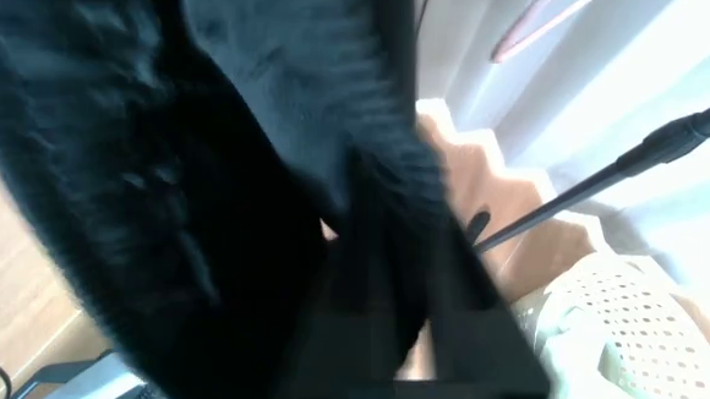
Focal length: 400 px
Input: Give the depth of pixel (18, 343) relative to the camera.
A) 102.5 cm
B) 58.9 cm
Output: A) 102.5 cm
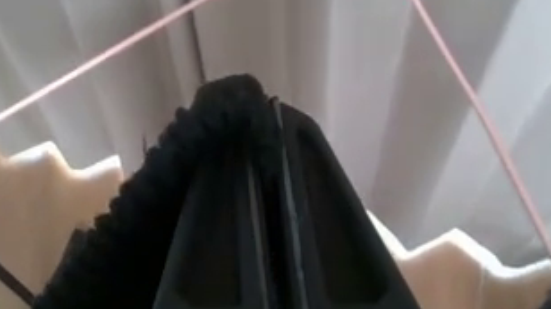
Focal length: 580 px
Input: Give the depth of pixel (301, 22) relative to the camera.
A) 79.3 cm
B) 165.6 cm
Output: A) 79.3 cm
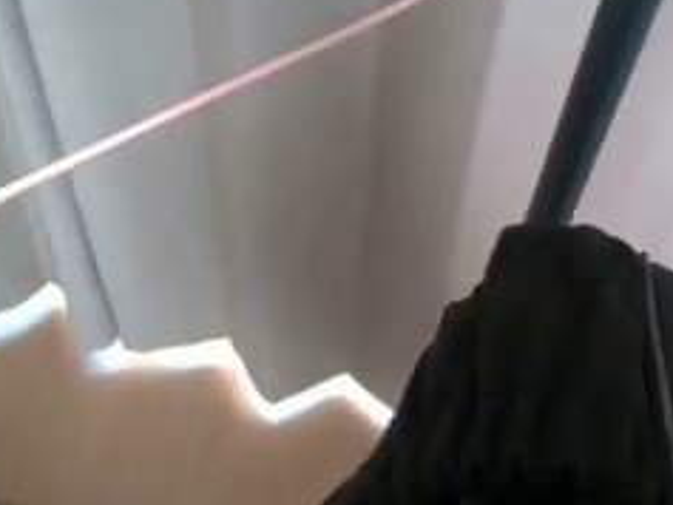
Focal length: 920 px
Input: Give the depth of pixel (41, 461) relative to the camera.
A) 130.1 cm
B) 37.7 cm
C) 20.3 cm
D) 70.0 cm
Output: A) 130.1 cm
